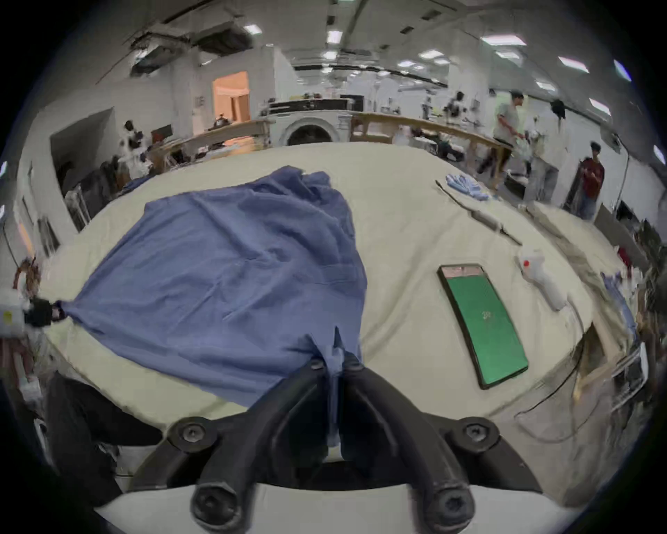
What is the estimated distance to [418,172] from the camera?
56.1cm

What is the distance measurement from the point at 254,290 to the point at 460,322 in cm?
23.1

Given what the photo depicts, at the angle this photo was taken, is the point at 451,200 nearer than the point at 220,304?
No

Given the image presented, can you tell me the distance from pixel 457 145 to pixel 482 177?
1.393 meters

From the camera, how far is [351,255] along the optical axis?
233 millimetres

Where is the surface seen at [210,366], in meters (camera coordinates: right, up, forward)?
(-0.097, -0.079, 0.123)

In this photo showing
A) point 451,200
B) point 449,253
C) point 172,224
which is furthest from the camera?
point 451,200

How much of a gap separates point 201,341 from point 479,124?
4941 mm

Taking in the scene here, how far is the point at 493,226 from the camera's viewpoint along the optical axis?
1.061ft

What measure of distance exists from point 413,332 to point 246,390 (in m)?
0.157

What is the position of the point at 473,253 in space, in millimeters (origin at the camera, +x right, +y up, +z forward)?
(222, 21, 262)

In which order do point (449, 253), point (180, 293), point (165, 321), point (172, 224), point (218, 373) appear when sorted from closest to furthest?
1. point (218, 373)
2. point (165, 321)
3. point (180, 293)
4. point (449, 253)
5. point (172, 224)

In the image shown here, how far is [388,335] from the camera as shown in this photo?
17.7 centimetres

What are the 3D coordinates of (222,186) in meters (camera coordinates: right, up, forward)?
(-0.323, 0.235, 0.484)

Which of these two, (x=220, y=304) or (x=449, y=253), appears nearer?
(x=220, y=304)

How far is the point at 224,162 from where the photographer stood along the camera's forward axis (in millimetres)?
759

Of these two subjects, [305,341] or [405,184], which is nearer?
[305,341]

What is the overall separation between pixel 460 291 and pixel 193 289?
33.3 cm

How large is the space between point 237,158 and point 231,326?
96.4 centimetres

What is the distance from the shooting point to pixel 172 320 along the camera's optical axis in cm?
14.6

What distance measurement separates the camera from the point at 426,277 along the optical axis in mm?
229

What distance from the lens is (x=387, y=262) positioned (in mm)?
249

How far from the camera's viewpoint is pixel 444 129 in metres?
1.163
